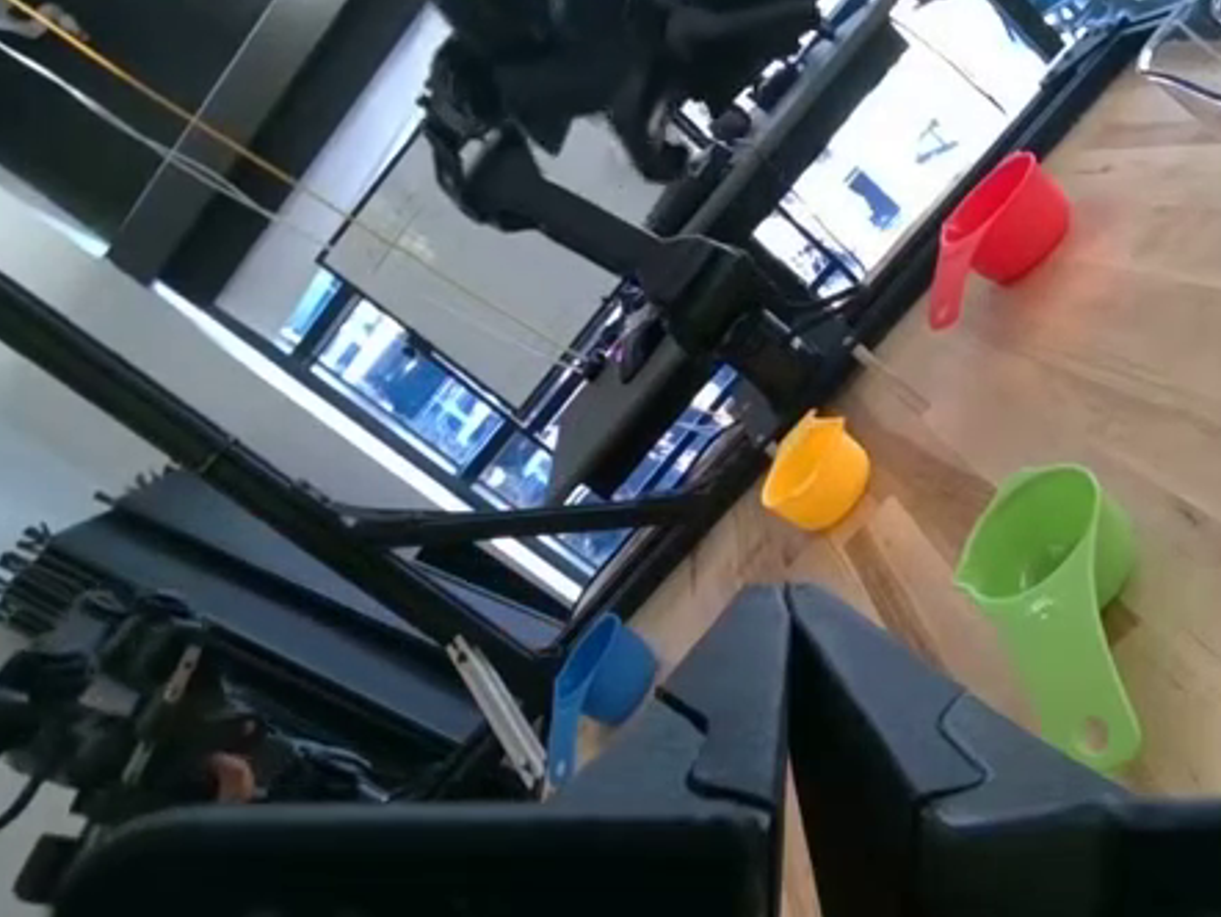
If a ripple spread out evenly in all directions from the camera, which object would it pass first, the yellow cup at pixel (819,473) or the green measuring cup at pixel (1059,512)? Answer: The green measuring cup
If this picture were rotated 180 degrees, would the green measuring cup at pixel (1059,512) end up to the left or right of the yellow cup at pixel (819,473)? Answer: Left
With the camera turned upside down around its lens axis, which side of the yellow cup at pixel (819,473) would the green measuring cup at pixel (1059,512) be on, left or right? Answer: Left
